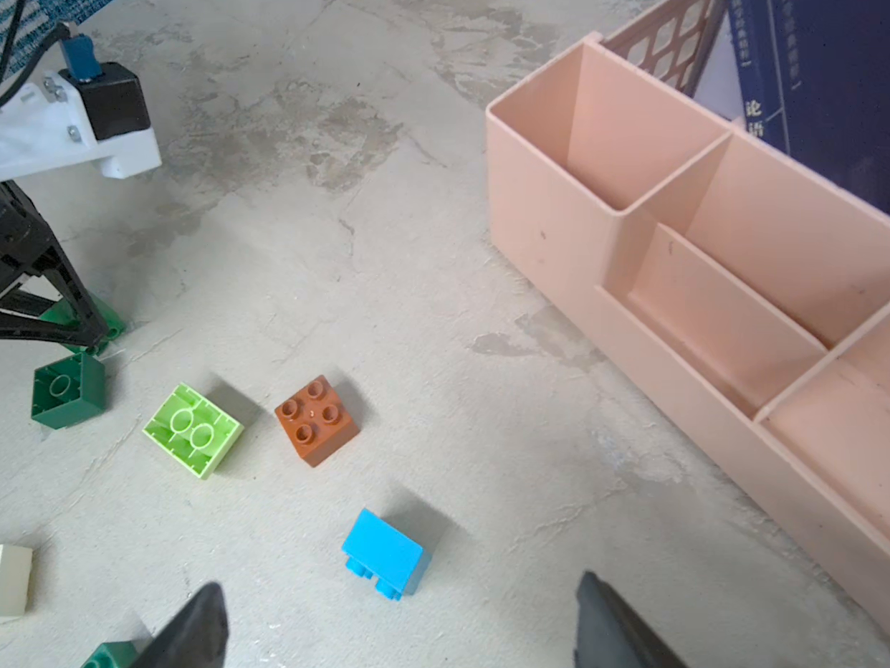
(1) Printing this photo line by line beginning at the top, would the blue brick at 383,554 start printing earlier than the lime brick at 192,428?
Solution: No
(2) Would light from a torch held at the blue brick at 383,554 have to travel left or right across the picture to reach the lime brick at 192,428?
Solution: Left
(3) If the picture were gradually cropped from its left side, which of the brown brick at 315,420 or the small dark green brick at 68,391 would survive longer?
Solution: The brown brick
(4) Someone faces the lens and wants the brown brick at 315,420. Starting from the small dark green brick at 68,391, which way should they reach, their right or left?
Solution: Left
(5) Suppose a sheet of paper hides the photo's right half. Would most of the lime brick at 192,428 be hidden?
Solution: No
